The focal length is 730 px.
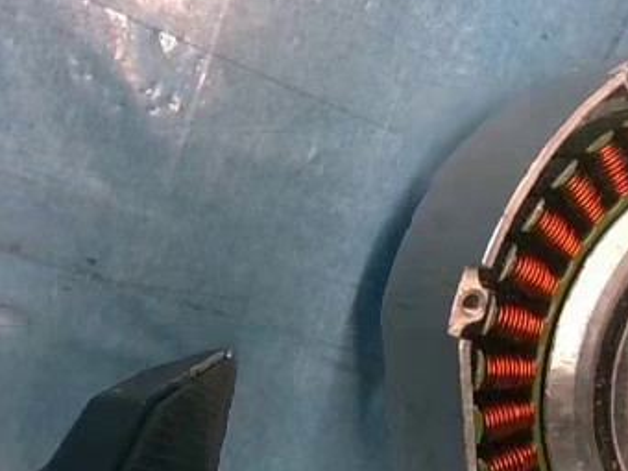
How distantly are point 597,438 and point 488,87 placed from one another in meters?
0.06

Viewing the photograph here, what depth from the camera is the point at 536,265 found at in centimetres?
9.4

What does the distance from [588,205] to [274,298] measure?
4.8 centimetres

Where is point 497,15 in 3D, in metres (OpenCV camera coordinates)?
(0.031, -0.036, 0.121)

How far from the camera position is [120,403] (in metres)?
0.08

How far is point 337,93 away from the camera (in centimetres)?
11.3

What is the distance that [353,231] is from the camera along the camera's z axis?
115mm

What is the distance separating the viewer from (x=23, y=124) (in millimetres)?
100

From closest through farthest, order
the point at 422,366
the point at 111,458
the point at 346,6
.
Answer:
the point at 111,458 < the point at 422,366 < the point at 346,6

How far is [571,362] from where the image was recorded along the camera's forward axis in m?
0.10

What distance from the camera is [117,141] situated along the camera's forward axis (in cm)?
10.4

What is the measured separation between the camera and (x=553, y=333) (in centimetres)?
9.7

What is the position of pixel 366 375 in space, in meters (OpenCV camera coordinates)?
(0.009, 0.023, 0.118)

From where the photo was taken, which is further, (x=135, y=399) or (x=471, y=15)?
(x=471, y=15)

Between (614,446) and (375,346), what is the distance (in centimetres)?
4.0

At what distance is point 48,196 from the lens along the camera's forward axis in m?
0.10

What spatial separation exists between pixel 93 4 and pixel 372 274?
5.5 cm

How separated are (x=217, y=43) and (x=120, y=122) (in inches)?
0.69

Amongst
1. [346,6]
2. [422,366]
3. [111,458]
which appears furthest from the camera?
[346,6]

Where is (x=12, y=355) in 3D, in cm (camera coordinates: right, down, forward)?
(-4.0, 1.6, 10.1)

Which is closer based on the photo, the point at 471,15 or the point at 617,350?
the point at 617,350

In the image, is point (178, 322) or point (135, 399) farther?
point (178, 322)

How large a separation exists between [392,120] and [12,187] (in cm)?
5.5
